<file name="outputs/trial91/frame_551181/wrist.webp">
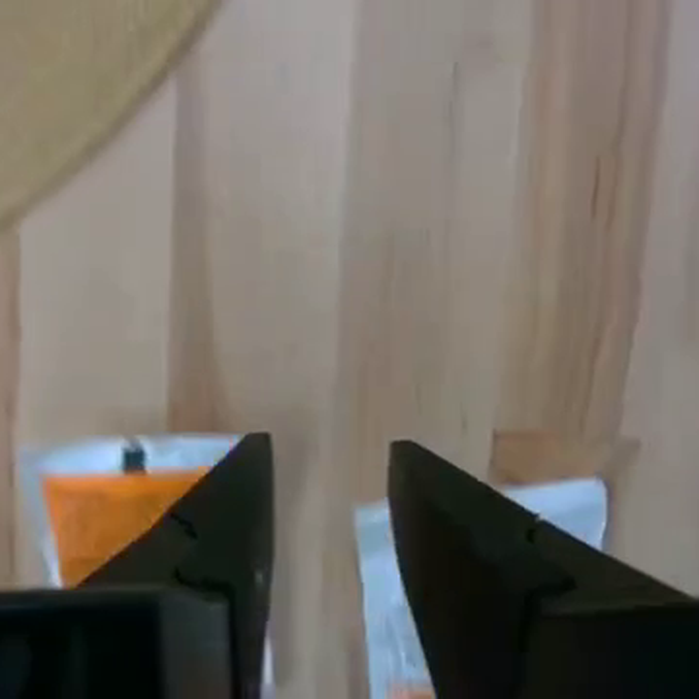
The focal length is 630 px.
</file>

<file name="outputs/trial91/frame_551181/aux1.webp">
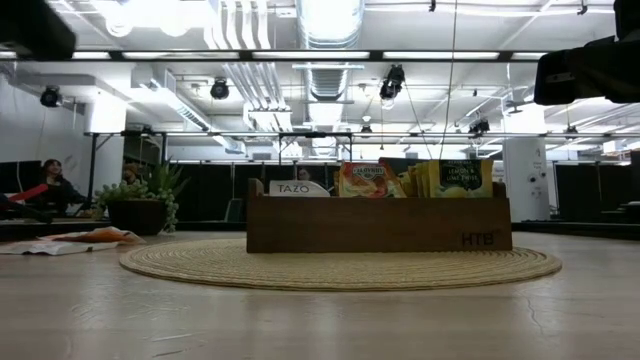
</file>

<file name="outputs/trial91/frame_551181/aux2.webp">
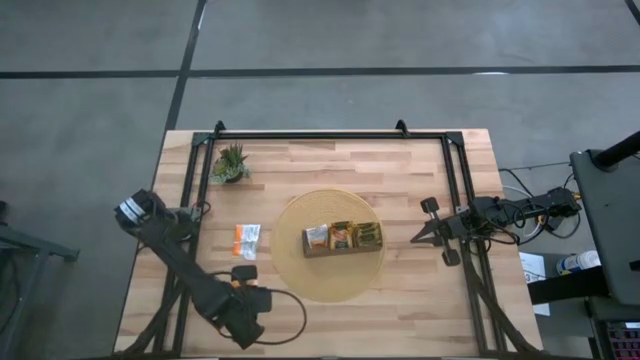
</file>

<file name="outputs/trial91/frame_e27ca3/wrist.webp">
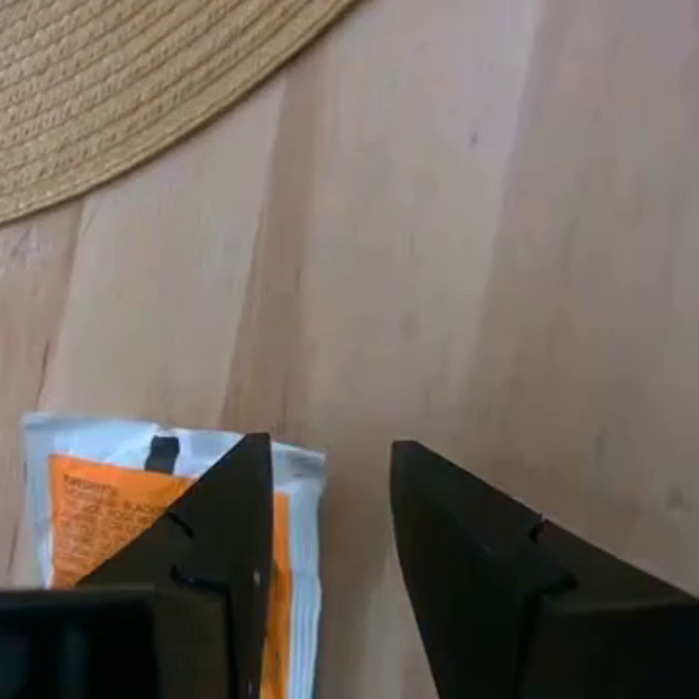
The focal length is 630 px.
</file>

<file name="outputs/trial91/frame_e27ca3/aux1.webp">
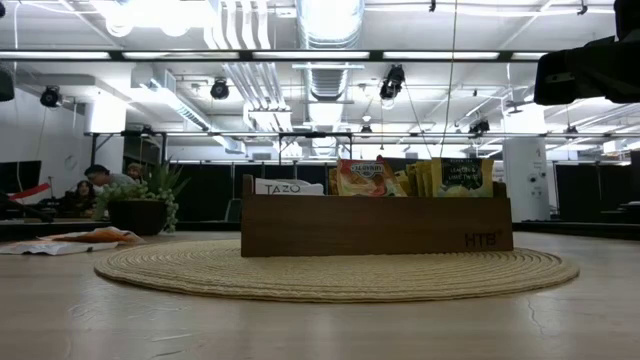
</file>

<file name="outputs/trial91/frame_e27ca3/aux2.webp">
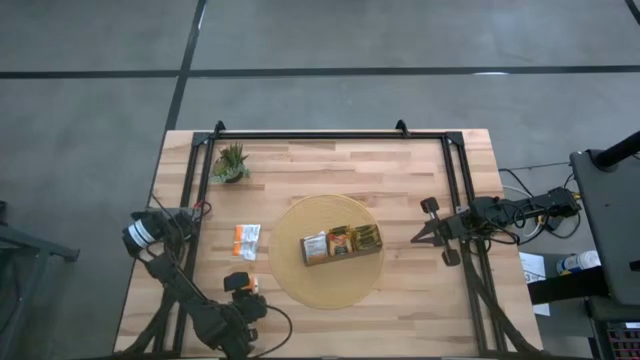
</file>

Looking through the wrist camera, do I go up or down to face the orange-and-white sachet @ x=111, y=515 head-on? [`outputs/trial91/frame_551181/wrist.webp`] down
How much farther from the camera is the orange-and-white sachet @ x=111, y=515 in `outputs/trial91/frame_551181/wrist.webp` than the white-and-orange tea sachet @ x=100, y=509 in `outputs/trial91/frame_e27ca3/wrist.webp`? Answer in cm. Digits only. 4.7
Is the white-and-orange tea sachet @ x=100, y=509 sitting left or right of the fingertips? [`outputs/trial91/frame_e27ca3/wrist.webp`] left
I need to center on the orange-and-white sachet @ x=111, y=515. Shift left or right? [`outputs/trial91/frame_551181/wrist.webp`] left
